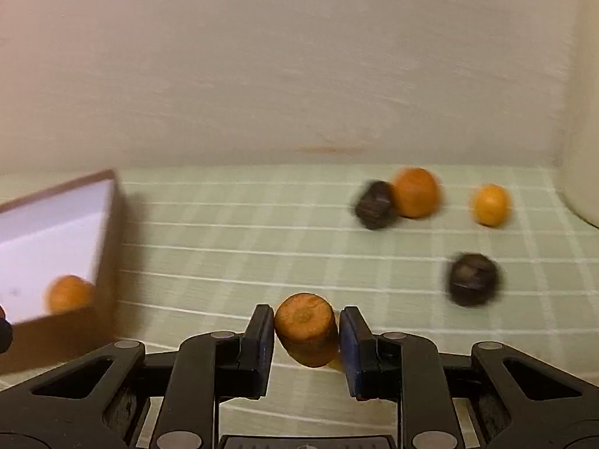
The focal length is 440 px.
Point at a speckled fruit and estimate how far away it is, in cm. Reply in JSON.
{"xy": [416, 189], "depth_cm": 34.4}
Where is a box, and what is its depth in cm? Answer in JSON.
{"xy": [8, 252], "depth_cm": 39.6}
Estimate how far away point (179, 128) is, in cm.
49.9
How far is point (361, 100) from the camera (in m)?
0.435
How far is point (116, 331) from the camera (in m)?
0.291
